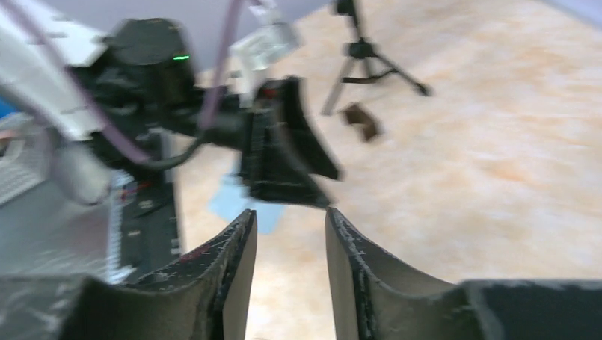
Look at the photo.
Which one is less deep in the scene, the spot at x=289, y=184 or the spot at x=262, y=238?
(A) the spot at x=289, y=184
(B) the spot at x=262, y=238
(A) the spot at x=289, y=184
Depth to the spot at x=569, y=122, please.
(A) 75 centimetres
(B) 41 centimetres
(B) 41 centimetres
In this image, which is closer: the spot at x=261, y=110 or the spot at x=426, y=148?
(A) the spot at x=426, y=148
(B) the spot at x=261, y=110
(B) the spot at x=261, y=110
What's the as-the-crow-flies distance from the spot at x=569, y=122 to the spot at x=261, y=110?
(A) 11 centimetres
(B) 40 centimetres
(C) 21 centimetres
(B) 40 centimetres
